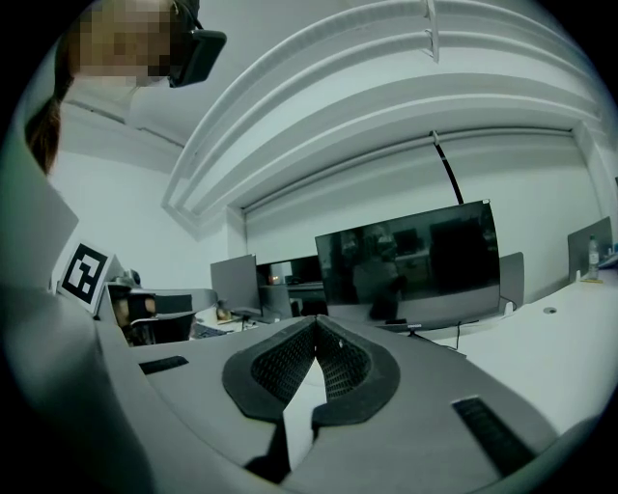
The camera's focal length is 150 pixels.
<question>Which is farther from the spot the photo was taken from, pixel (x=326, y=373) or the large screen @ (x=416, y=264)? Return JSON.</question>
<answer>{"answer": "large screen @ (x=416, y=264)"}</answer>
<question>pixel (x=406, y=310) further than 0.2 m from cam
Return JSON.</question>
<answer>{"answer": true}</answer>
